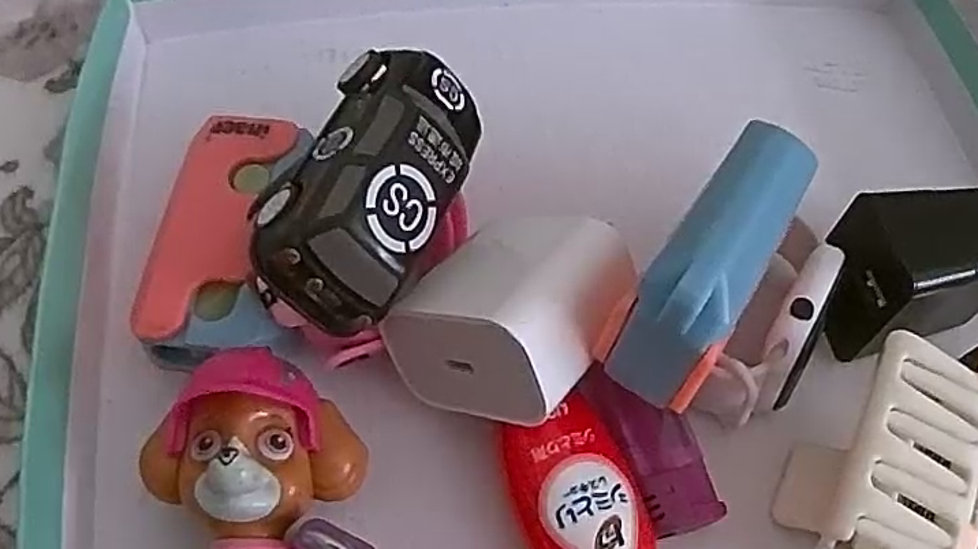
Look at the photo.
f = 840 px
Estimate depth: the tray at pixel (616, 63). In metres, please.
0.260
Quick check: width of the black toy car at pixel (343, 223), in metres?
0.033
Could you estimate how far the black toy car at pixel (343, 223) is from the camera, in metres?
0.164
